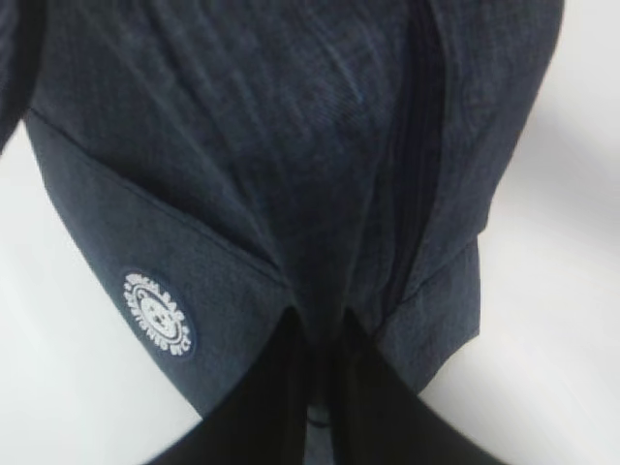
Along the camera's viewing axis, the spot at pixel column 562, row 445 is 7 inches out.
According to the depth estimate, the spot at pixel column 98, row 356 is 8 inches from the camera.
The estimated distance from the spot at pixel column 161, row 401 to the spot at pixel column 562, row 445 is 6 inches.
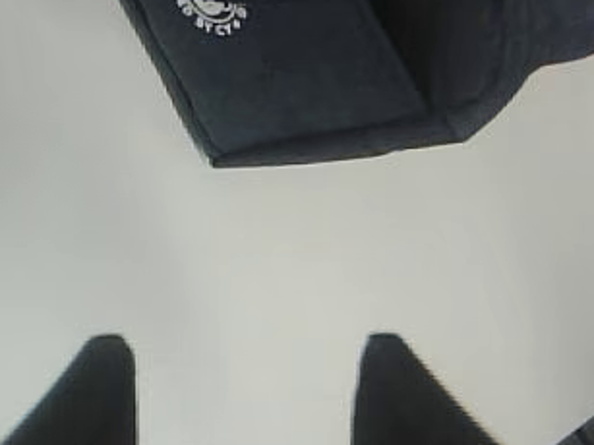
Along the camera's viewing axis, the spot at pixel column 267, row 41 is 11 inches out.
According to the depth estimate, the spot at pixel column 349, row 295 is 15 inches from the camera.
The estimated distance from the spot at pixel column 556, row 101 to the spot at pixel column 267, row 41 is 8 inches.
